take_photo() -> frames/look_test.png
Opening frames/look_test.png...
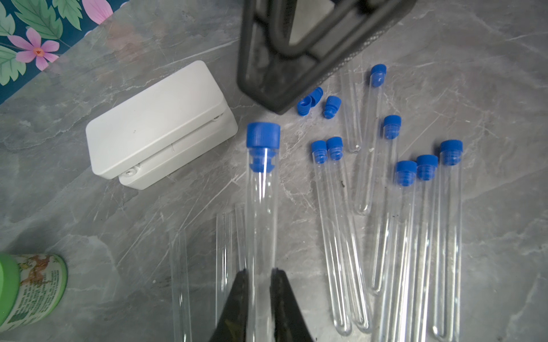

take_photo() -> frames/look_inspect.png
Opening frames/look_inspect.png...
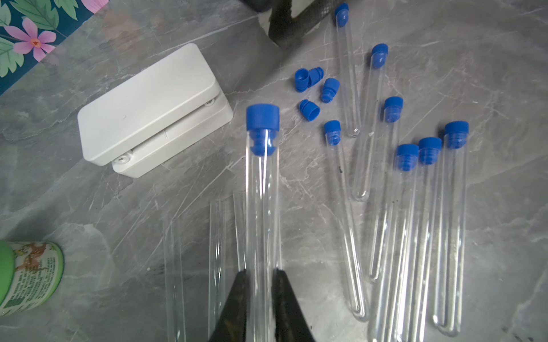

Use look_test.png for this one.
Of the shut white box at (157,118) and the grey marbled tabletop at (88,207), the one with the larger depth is the grey marbled tabletop.
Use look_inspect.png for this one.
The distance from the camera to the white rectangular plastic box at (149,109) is seven inches.
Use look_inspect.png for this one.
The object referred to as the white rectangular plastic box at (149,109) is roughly five inches long.
